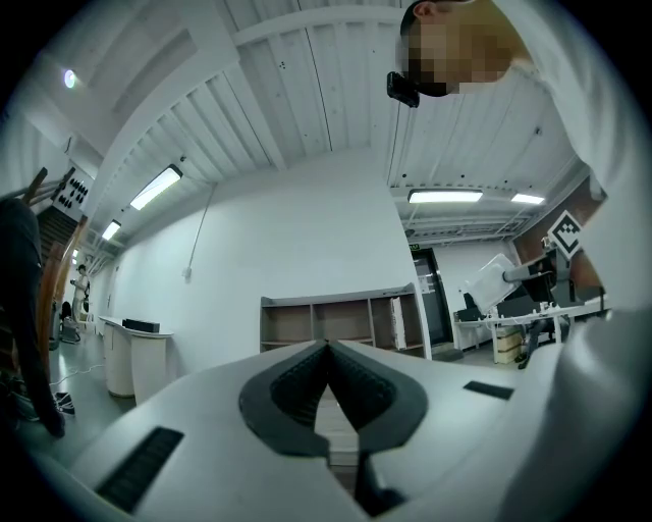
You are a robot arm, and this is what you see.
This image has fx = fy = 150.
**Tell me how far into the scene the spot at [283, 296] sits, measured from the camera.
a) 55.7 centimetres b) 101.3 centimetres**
b

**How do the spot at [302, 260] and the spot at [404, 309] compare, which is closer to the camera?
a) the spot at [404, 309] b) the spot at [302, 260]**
a

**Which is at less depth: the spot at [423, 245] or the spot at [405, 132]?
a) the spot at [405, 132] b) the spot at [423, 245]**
a

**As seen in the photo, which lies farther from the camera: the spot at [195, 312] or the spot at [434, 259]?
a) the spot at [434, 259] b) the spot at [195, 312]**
a

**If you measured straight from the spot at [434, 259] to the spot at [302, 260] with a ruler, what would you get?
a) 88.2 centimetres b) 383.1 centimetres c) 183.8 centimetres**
b

